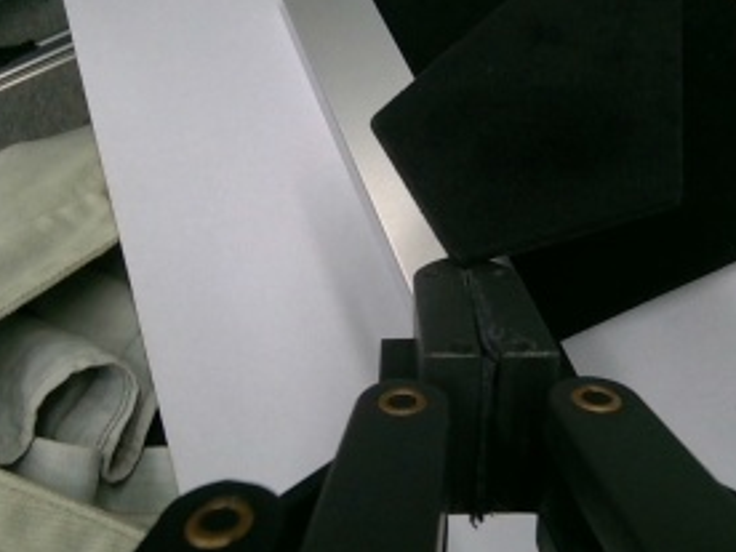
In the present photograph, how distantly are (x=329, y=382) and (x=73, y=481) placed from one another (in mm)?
120

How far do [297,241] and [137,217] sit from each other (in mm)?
58

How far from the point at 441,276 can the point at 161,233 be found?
12.7 cm

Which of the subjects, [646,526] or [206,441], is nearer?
[646,526]

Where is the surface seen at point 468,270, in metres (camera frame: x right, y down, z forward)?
(0.016, -0.001, 0.094)

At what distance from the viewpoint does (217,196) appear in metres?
0.193

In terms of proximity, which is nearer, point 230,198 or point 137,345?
point 230,198

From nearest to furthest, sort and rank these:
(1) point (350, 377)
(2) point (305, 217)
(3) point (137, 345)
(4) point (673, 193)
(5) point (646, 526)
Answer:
(5) point (646, 526) → (4) point (673, 193) → (1) point (350, 377) → (2) point (305, 217) → (3) point (137, 345)

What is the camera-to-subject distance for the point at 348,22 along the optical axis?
20.2 cm

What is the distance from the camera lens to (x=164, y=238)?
192 mm

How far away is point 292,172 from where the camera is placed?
0.189 meters

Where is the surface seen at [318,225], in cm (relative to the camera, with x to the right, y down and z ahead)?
(-1.5, -1.6, 18.0)

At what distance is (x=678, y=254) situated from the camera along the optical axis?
0.150 meters

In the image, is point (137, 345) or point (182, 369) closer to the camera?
point (182, 369)

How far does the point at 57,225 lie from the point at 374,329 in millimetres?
166

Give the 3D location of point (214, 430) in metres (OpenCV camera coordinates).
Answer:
(-0.042, 0.043, 0.166)

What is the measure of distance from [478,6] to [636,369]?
130 mm

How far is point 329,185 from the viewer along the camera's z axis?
18.4 centimetres

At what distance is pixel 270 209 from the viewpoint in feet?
0.611

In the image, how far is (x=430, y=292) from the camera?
91 millimetres

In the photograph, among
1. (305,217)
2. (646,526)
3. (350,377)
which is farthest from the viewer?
(305,217)

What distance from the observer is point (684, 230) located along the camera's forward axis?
151 millimetres

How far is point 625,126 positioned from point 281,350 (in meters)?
0.112
